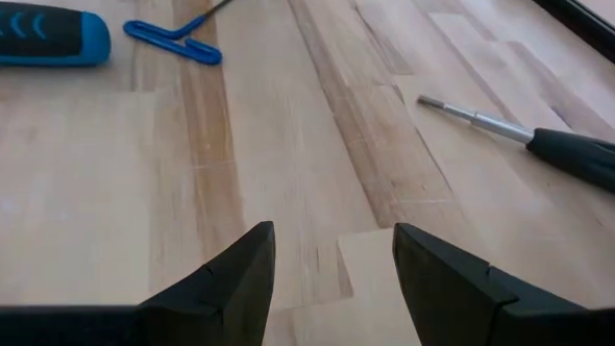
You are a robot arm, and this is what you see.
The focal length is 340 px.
> Is the black-handled screwdriver at pixel (593, 158) beyond where the jaws end up after a 50 millimetres advance along their pointing direction? Yes or no?
yes
> Is the handle at pixel (21, 33) beyond where the jaws end up after a 57 millimetres advance along their pointing direction? Yes or no?
yes
> In the gripper's frame, what is the left/right and up/down move toward the handle at pixel (21, 33)? No need to be exact.
171 millimetres left and 67 millimetres up should do it.
> By how much, and which way, is the black-handled screwdriver at pixel (593, 158) off to the side of the gripper? No need to be exact.
About 175 millimetres right, I think.
